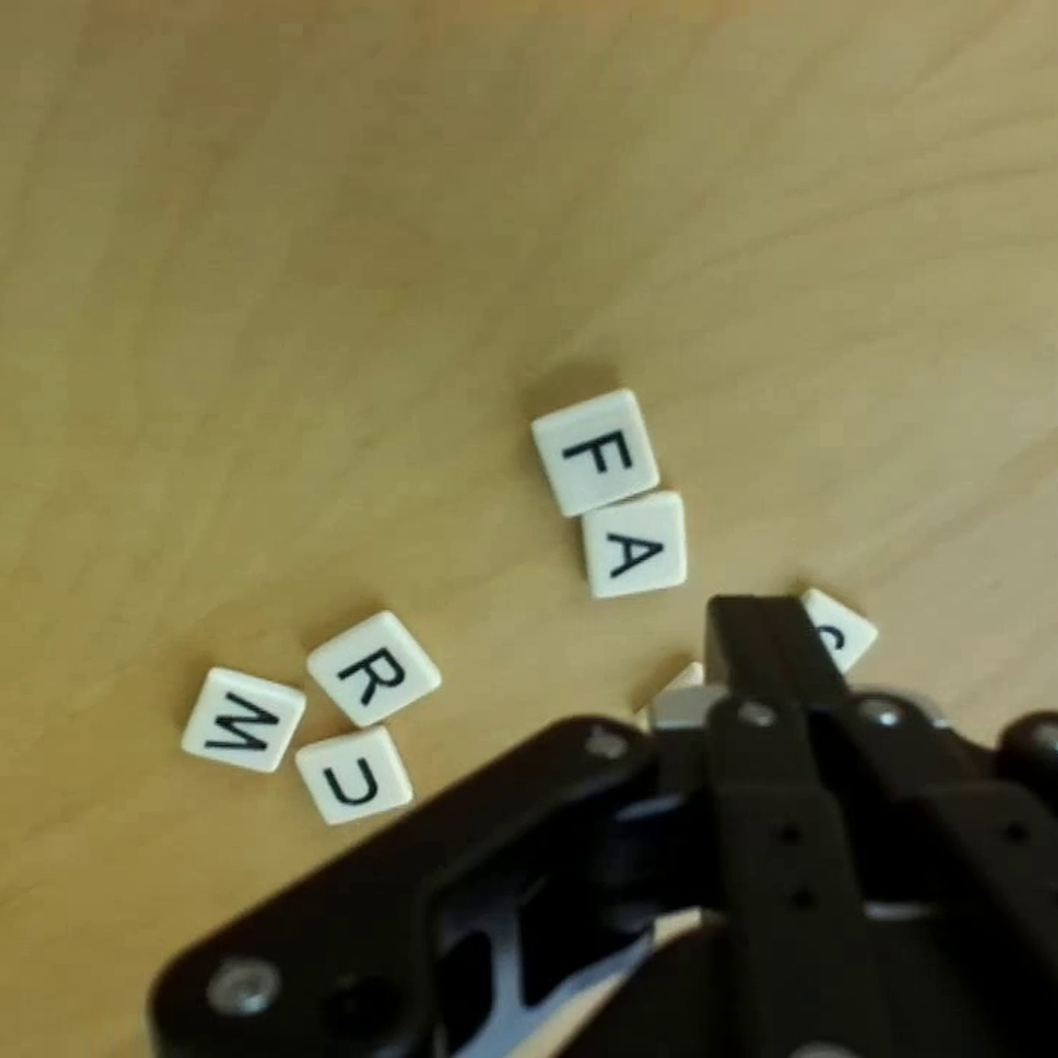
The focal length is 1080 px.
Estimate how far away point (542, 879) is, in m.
0.107
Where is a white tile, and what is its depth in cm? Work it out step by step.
Location: (591, 435)
Edge pixels: (545, 470), (647, 434)
Apparent size = sqrt((647 - 545)^2 + (470 - 434)^2) = 108 px
True size ≈ 1.9 cm
Depth = focal length * true size / apparent size = 1080 * 1.9 / 108 = 19.0 cm
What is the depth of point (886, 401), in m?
0.196
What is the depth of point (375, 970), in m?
0.088
